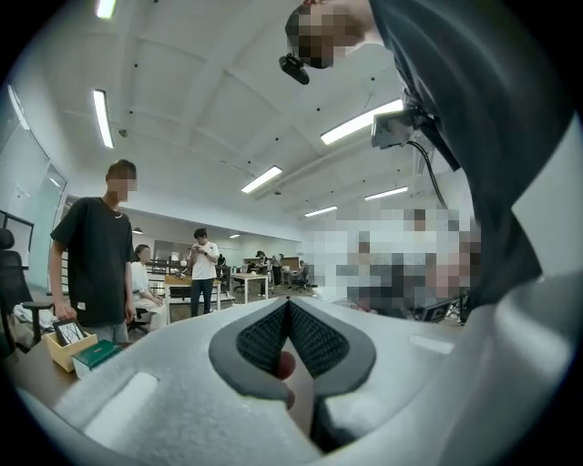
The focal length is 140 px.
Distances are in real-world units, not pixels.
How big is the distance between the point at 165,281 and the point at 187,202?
229.2cm

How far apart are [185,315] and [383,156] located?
215.16 inches

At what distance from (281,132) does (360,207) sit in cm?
391.5

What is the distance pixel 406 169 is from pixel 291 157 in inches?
126.41

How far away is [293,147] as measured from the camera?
301.1 cm

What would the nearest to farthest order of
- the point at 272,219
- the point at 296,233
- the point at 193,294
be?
the point at 193,294
the point at 272,219
the point at 296,233

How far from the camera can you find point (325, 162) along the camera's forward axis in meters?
3.164

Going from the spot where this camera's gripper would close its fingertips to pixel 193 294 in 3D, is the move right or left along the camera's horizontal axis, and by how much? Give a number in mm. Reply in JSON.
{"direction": "left", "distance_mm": 1600}

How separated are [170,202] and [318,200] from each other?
4833mm

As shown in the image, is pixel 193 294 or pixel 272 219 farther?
pixel 272 219

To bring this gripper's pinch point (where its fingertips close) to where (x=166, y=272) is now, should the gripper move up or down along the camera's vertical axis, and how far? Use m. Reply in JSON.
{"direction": "down", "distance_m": 0.792}

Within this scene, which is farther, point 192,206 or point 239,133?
point 192,206

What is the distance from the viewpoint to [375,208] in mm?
4511

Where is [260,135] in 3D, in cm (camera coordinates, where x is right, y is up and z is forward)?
(-63.4, 217.9, 268.1)

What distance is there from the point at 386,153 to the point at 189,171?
5249 millimetres

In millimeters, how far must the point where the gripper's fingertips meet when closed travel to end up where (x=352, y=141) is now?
3503

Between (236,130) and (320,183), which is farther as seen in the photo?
(320,183)

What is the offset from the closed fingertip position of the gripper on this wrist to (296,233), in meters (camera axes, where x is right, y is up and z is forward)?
(0.374, -0.022, 6.312)

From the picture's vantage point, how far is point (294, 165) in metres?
3.593

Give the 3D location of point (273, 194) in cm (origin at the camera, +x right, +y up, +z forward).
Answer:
(-53.9, 138.8, 493.7)

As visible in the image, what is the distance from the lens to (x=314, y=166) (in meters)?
3.344

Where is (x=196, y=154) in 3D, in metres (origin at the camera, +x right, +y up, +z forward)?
(-2.477, 2.097, 3.001)

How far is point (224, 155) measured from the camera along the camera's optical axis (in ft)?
10.517

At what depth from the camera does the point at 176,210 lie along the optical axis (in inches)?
116.35

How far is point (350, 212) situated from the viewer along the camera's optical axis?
5088 millimetres

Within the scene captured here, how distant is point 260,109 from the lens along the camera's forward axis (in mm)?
2083

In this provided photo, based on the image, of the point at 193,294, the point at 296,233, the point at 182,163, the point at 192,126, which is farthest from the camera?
the point at 296,233
